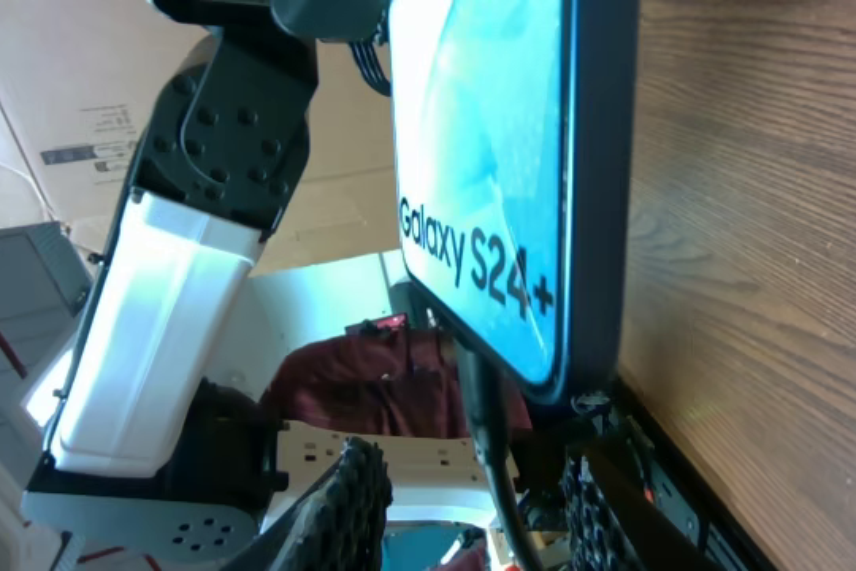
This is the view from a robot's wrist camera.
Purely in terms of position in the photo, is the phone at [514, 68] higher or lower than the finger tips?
higher
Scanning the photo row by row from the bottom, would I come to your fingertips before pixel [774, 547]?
no
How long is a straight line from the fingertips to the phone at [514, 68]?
0.070 meters
